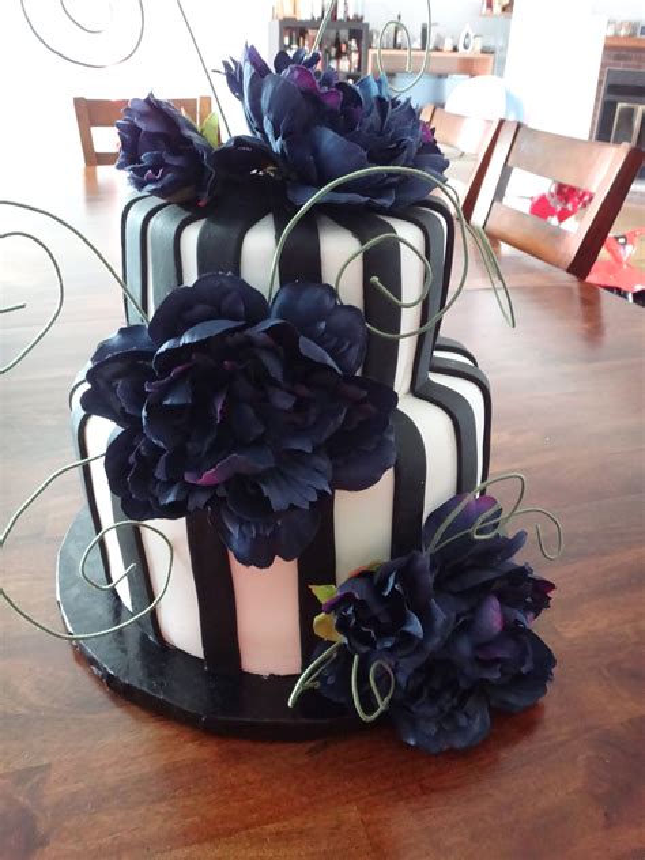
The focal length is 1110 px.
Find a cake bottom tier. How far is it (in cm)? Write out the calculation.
Position in the image: (346, 538)
Opposite edges: (85, 627), (489, 436)
Apparent size = sqrt((489 - 85)**2 + (627 - 436)**2) = 447 px
Physical size ~ 24.7 cm
Depth = focal length * physical size / apparent size = 1110 * 24.7 / 447 = 61.3 cm
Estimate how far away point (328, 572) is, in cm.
59.9
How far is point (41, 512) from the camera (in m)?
0.792
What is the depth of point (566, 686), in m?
0.649
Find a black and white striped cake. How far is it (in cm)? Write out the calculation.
Position in the image: (350, 521)
Opposite edges: (223, 672), (358, 211)
Apparent size = sqrt((358 - 223)**2 + (672 - 211)**2) = 480 px
Physical size ~ 25.9 cm
Depth = focal length * physical size / apparent size = 1110 * 25.9 / 480 = 59.9 cm
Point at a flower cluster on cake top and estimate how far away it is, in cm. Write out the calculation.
Position in the image: (286, 139)
Opposite edges: (120, 139), (433, 136)
Apparent size = sqrt((433 - 120)**2 + (139 - 136)**2) = 313 px
Physical size ~ 15.5 cm
Depth = focal length * physical size / apparent size = 1110 * 15.5 / 313 = 55.0 cm
